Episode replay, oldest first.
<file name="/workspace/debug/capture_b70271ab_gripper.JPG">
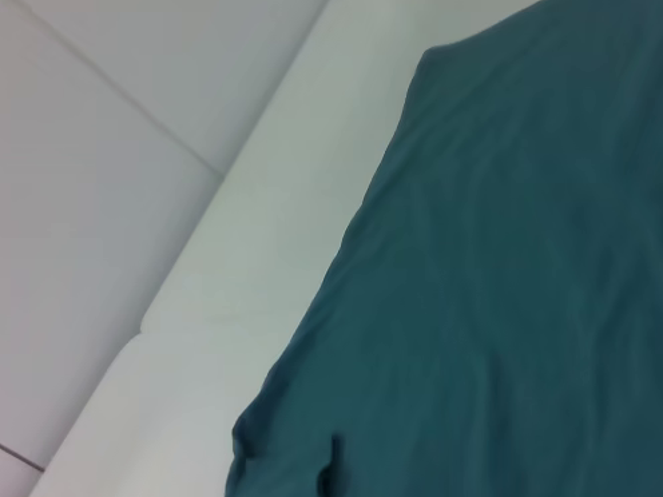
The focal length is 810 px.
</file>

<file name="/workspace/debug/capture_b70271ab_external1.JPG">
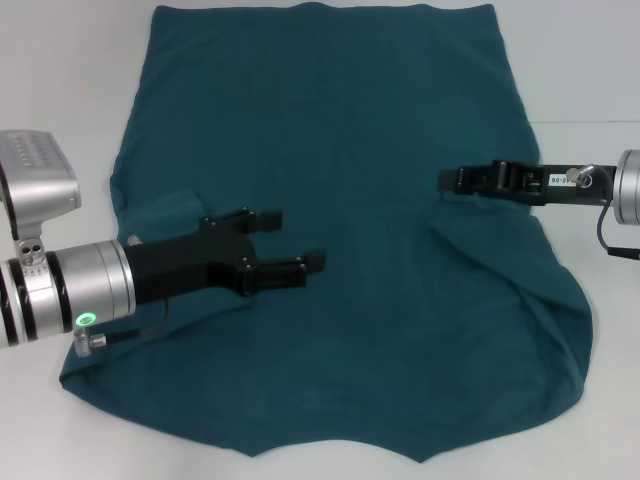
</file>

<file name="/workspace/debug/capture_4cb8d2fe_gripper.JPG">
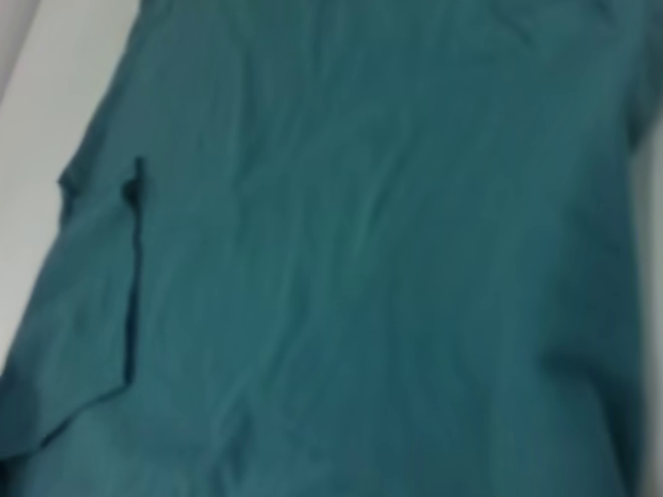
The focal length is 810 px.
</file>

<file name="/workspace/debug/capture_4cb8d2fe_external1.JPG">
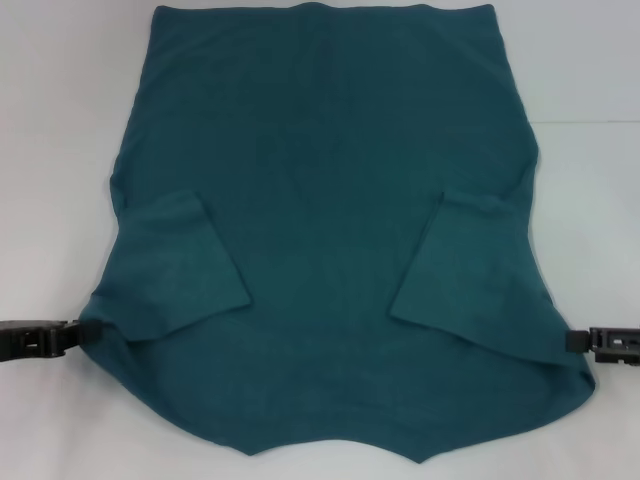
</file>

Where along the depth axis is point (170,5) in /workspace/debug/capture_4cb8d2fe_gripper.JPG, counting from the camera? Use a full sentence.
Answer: Along the camera's viewing axis, point (170,5) in /workspace/debug/capture_4cb8d2fe_gripper.JPG is 25.4 inches out.
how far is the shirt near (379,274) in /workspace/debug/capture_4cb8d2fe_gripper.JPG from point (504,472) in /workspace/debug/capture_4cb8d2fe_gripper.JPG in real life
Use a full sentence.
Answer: The distance separating point (504,472) in /workspace/debug/capture_4cb8d2fe_gripper.JPG and the shirt near (379,274) in /workspace/debug/capture_4cb8d2fe_gripper.JPG is roughly 4.1 inches.
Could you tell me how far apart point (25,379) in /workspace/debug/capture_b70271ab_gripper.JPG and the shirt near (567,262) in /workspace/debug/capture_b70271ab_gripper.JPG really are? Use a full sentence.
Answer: The actual distance between point (25,379) in /workspace/debug/capture_b70271ab_gripper.JPG and the shirt near (567,262) in /workspace/debug/capture_b70271ab_gripper.JPG is close to 23.4 inches.
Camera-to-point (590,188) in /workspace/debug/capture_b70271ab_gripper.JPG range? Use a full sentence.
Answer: The z-distance from the camera to point (590,188) in /workspace/debug/capture_b70271ab_gripper.JPG is 18.3 inches.
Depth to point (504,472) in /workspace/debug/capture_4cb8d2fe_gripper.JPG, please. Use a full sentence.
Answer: The camera depth at point (504,472) in /workspace/debug/capture_4cb8d2fe_gripper.JPG is 9.8 inches.
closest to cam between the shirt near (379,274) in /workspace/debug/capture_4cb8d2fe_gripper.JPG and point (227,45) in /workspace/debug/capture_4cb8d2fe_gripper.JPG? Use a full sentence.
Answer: Out of the shirt near (379,274) in /workspace/debug/capture_4cb8d2fe_gripper.JPG and point (227,45) in /workspace/debug/capture_4cb8d2fe_gripper.JPG, closest to the camera is the shirt near (379,274) in /workspace/debug/capture_4cb8d2fe_gripper.JPG.
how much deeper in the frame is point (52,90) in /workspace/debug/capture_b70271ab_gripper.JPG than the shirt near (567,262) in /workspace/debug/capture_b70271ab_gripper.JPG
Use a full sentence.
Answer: The extra depth of point (52,90) in /workspace/debug/capture_b70271ab_gripper.JPG over the shirt near (567,262) in /workspace/debug/capture_b70271ab_gripper.JPG is 16.9 inches.
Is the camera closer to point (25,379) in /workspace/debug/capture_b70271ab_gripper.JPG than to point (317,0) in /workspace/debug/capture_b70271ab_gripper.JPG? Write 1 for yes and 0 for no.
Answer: 1
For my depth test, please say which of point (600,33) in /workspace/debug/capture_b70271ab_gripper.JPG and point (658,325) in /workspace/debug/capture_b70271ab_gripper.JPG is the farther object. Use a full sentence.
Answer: Comparing how far point (600,33) in /workspace/debug/capture_b70271ab_gripper.JPG and point (658,325) in /workspace/debug/capture_b70271ab_gripper.JPG are from the camera, the farther is point (600,33) in /workspace/debug/capture_b70271ab_gripper.JPG.
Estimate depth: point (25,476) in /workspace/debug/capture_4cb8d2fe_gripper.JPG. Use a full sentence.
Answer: Point (25,476) in /workspace/debug/capture_4cb8d2fe_gripper.JPG has a depth from the camera of 19.4 inches.
